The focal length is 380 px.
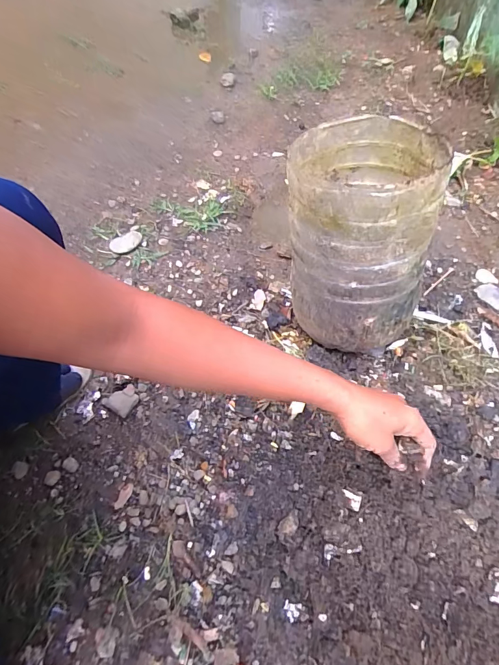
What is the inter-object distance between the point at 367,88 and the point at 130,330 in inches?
48.10

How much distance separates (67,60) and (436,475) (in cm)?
161.6

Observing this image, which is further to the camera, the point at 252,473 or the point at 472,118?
the point at 472,118

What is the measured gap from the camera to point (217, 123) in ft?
3.411

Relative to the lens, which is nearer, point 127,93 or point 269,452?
point 269,452

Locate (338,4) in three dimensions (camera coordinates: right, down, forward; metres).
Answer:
(0.351, -1.287, 1.489)

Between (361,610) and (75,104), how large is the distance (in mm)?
1376

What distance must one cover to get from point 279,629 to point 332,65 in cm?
140.7

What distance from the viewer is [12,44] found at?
133.8 cm

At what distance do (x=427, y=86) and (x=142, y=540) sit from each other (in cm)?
138.9

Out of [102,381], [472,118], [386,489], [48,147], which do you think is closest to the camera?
[386,489]

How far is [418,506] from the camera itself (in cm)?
46.2

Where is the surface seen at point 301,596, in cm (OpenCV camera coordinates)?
(5.9, 30.2, 43.4)

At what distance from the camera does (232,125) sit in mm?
1038

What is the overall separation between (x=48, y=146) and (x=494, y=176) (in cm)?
113.6

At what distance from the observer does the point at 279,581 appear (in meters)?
0.442

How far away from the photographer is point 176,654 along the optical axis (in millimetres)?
416

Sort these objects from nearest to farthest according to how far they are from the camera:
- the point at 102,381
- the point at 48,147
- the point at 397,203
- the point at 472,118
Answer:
1. the point at 397,203
2. the point at 102,381
3. the point at 48,147
4. the point at 472,118

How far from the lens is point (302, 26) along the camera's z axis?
1.452 meters

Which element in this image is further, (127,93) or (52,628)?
(127,93)

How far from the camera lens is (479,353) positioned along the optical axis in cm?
60.4

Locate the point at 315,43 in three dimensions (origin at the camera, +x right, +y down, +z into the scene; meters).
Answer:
(0.228, -1.000, 1.314)

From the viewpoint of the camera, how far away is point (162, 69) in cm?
120.7
